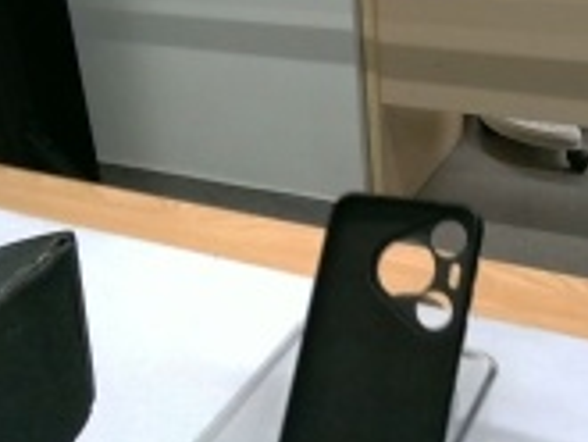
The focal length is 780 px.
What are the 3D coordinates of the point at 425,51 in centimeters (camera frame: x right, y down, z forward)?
(27.4, -34.7, 156.4)

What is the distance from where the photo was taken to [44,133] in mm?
1796

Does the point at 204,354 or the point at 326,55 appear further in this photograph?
the point at 326,55

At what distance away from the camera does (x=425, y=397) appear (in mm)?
346

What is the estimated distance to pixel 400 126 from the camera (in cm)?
179.9

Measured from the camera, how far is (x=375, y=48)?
5.318 ft

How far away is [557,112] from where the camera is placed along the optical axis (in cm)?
148.7

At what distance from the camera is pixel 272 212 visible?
1.876m

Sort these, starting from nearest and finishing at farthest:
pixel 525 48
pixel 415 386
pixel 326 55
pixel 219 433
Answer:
pixel 219 433
pixel 415 386
pixel 525 48
pixel 326 55

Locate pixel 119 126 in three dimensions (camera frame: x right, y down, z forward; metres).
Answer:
(-0.443, -0.245, 2.065)

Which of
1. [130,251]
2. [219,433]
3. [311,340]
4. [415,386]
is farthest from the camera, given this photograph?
[130,251]

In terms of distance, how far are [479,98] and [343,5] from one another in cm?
33.6

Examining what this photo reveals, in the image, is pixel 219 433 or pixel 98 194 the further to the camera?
pixel 98 194

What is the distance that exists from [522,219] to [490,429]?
149.1 cm

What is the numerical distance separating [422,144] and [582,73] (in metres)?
0.579

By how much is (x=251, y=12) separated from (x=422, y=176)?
24.21 inches

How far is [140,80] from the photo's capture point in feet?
6.397

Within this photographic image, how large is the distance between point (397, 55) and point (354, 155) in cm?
25.4

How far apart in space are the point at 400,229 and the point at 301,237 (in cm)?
26.7

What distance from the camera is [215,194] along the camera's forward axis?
1.966m

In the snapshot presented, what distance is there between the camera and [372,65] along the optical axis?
1637mm

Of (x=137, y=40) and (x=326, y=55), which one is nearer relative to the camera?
(x=326, y=55)

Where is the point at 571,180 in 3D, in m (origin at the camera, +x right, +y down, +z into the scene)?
(0.729, -0.107, 1.957)
